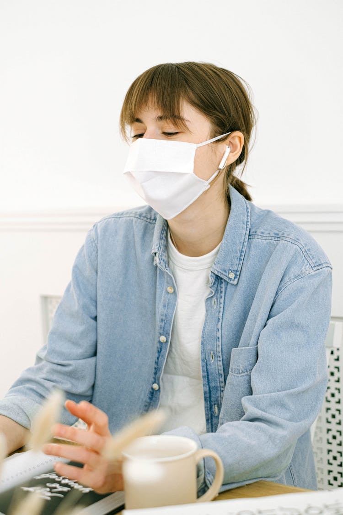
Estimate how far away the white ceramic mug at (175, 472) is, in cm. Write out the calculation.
Edge pixels: (122, 470), (223, 470)
Real size ~ 9.9 cm
Size in pixels = 223 - 122 = 101 px
Focal length ~ 530 px
Depth = focal length * real size / size in pixels = 530 * 9.9 / 101 = 52.0 cm
